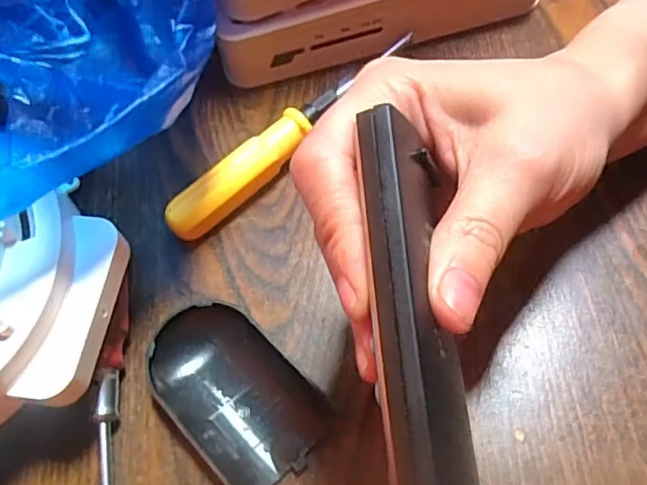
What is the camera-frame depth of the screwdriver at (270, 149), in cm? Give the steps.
Edges: (169, 228), (355, 80)
Actual span across the line of sight ≈ 11.8 cm
Span in pixels = sqrt((355 - 169)^2 + (228 - 80)^2) = 238 px
Focal length ≈ 570 px
Depth = focal length * actual span / span in pixels = 570 * 11.8 / 238 = 28.3 cm
